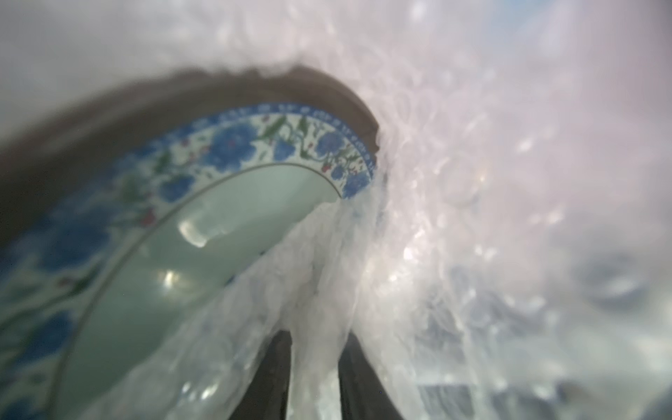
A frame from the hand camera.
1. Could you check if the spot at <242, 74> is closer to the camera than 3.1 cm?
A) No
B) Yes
A
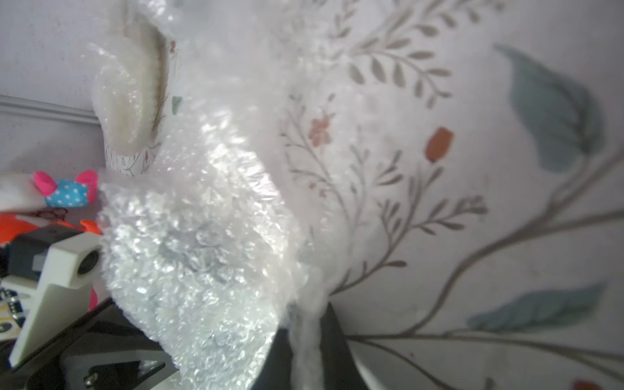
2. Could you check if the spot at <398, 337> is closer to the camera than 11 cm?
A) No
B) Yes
B
